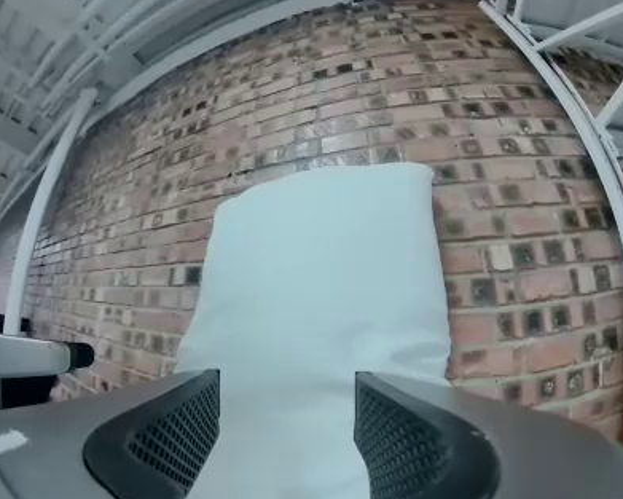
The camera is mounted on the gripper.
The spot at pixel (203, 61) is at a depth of 92.2 centimetres.
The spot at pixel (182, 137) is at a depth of 75.2 centimetres.
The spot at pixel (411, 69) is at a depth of 57.5 centimetres.
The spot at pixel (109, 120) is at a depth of 110.3 centimetres.
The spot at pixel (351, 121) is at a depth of 56.8 centimetres.
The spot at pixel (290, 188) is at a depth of 36.2 centimetres.
